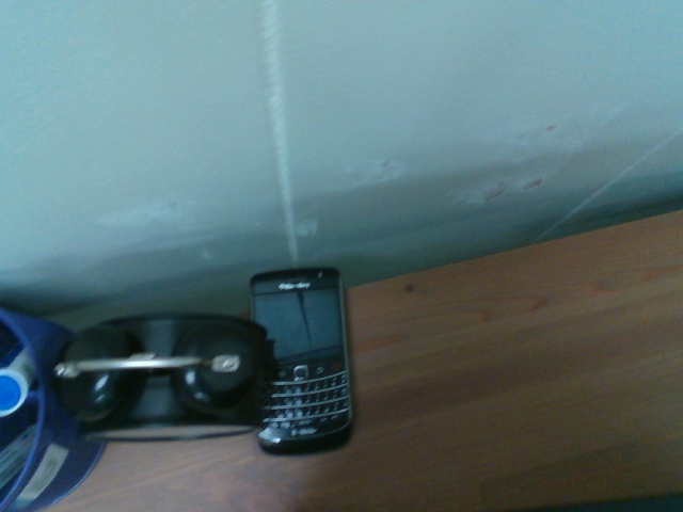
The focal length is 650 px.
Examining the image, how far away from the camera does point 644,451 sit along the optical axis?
1.316 feet

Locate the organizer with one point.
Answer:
(27,428)

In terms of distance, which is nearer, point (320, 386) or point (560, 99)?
point (560, 99)

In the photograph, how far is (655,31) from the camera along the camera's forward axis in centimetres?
24.6

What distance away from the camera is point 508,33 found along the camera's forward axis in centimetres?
21.9

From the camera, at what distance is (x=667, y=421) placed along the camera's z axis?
406mm

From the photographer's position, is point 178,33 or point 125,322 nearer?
point 178,33

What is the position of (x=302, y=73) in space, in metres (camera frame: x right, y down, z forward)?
(-0.013, -0.057, 0.210)

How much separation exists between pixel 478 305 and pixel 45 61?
0.30m

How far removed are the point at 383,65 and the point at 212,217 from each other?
0.436 feet

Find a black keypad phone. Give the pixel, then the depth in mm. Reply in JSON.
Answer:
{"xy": [301, 357], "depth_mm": 389}

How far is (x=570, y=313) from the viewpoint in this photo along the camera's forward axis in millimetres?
417

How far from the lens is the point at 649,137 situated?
0.37 metres

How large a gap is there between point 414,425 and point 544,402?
8.3cm

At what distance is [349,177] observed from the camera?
0.31 meters

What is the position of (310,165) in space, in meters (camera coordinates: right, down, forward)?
(-0.014, -0.037, 0.284)

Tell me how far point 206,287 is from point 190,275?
0.128ft

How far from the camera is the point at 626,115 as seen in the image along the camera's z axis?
12.92 inches

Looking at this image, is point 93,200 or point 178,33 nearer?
point 178,33
